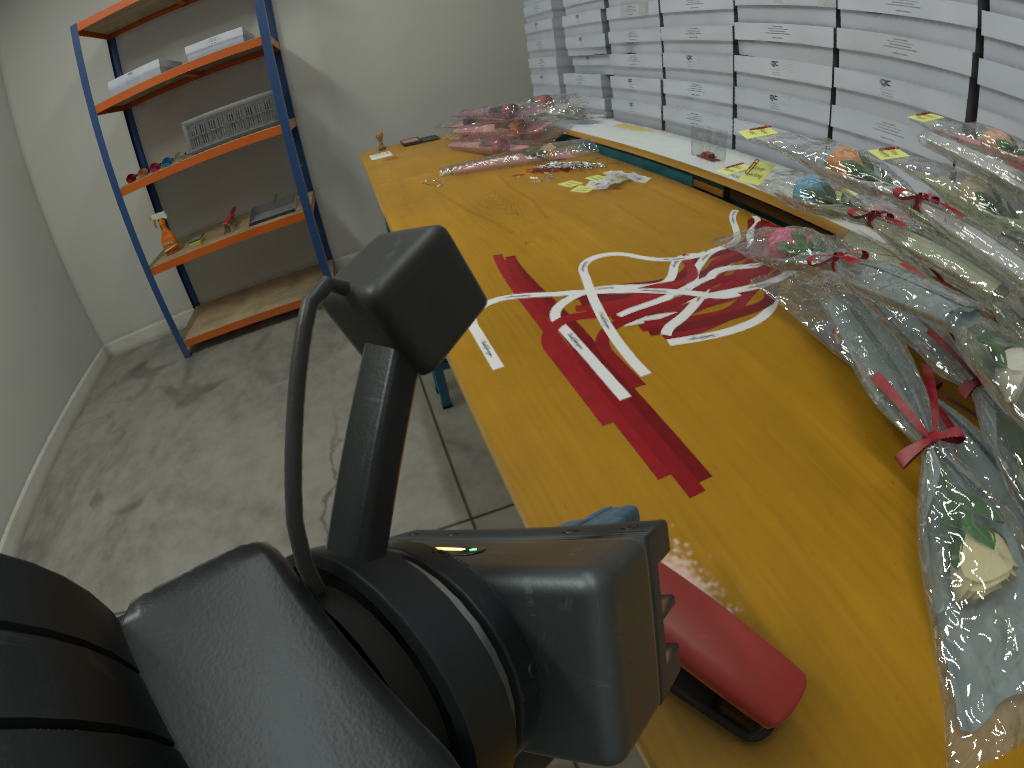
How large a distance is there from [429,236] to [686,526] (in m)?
0.276

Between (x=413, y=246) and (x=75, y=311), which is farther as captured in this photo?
(x=75, y=311)

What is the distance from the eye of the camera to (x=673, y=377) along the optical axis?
0.423 meters

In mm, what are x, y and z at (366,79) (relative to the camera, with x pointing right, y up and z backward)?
(-756, 1582, -2108)

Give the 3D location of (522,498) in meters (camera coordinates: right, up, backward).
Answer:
(0.007, -0.081, -0.337)

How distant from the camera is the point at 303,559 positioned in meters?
0.077

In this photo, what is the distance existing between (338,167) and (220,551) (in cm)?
201.1

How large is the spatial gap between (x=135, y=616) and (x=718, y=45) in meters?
1.253

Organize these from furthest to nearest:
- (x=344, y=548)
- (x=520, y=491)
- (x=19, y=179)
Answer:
1. (x=19, y=179)
2. (x=520, y=491)
3. (x=344, y=548)

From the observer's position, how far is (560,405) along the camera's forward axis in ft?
1.349

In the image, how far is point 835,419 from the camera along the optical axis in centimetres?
35.3

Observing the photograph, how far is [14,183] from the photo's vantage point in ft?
4.685

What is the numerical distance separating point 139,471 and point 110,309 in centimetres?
142.1

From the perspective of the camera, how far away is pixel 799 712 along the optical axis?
18.8cm

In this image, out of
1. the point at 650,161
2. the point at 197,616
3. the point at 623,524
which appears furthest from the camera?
the point at 650,161

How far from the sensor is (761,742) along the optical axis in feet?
0.593

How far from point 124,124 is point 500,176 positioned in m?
2.273

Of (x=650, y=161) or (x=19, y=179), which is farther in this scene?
(x=19, y=179)

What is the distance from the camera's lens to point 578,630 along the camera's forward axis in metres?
0.086

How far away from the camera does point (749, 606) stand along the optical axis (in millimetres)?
246

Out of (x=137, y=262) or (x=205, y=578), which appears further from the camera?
(x=137, y=262)

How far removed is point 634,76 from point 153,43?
2344mm

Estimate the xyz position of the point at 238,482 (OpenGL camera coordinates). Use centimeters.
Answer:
(-90.6, -32.6, -141.4)
